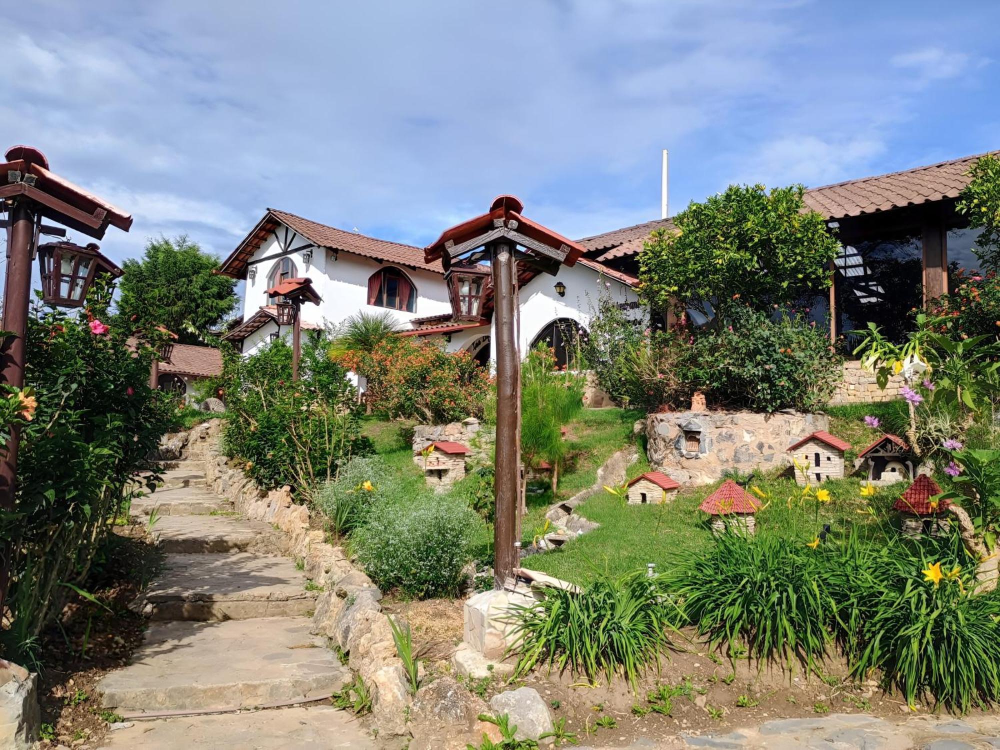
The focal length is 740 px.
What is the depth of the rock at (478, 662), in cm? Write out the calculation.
Edges: (455, 649), (512, 673)
True span ≈ 39.8 cm
Span in the image = √((512 − 455)² + (673 − 649)²) = 62 px
Distance from the camera = focal length × true span / span in the image = 740 × 39.8 / 62 = 475.0 cm
